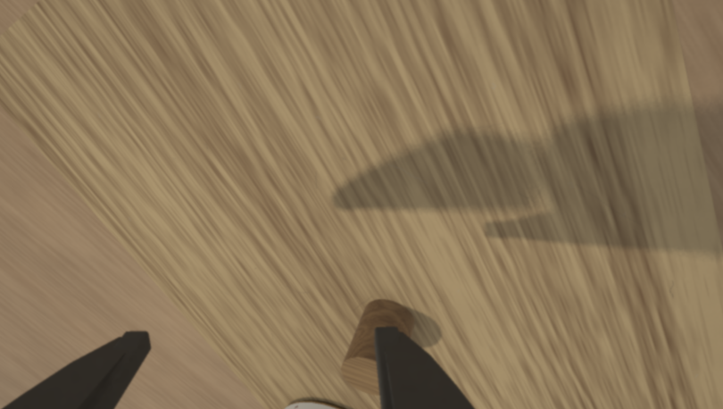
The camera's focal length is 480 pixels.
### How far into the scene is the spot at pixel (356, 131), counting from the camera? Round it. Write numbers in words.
eighteen centimetres

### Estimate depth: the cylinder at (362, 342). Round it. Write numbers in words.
twenty-one centimetres

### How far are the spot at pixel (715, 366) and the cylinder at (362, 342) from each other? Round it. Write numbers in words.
fifteen centimetres

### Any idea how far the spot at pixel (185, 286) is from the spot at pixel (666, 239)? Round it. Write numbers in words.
twenty-four centimetres

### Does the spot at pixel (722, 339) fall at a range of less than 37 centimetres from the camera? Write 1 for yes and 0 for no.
1

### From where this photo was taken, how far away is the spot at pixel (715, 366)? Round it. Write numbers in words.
twenty centimetres

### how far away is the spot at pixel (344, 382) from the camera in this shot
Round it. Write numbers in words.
twenty-nine centimetres

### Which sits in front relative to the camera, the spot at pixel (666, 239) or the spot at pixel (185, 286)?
the spot at pixel (666, 239)

